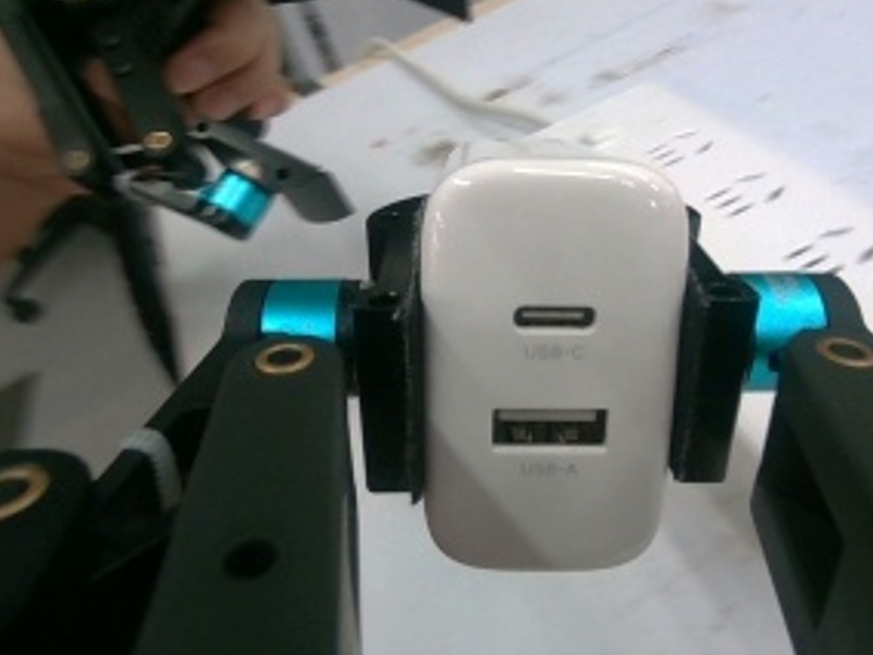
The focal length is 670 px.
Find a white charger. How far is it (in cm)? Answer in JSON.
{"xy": [557, 229], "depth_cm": 8.8}
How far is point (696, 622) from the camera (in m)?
0.169
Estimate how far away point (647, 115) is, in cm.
29.8
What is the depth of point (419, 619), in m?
0.191
